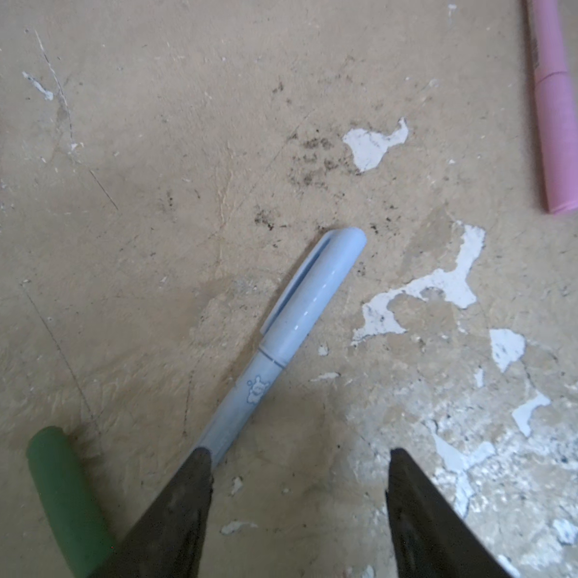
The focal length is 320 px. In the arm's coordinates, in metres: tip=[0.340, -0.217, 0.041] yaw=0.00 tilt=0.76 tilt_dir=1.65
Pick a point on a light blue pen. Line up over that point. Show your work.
Light blue pen: at (324, 268)
Spot straight below the gripper: (302, 453)
Gap right in the image ≈ 0.010 m
Gap up in the image ≈ 0.064 m
Image right, in the arm's axes = (cos(yaw), sin(yaw)) = (cos(0.00), sin(0.00)) = (1.000, 0.000)
Image up, in the arm's axes = (-sin(yaw), cos(yaw)) = (0.000, 1.000)
Move = gap right * image right + gap up * image up = 0.010 * (1.000, 0.000) + 0.064 * (0.000, 1.000) = (0.010, 0.064) m
New position = tip + move = (0.340, -0.217) + (0.010, 0.064) = (0.350, -0.153) m
Distance to move = sqrt(0.010^2 + 0.064^2) = 0.065 m
Already lined up (within 0.02 m)? 0.065 >= 0.02, so no
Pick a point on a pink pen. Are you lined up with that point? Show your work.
Pink pen: at (556, 109)
Spot straight below the gripper: (302, 453)
Gap right in the image ≈ 0.108 m
Gap up in the image ≈ 0.126 m
Image right, in the arm's axes = (cos(yaw), sin(yaw)) = (cos(0.00), sin(0.00)) = (1.000, 0.000)
Image up, in the arm's axes = (-sin(yaw), cos(yaw)) = (0.000, 1.000)
Move = gap right * image right + gap up * image up = 0.108 * (1.000, 0.000) + 0.126 * (0.000, 1.000) = (0.108, 0.126) m
New position = tip + move = (0.340, -0.217) + (0.108, 0.126) = (0.448, -0.091) m
Distance to move = sqrt(0.108^2 + 0.126^2) = 0.166 m
Lined up (within 0.02 m)? 0.166 >= 0.02, so no
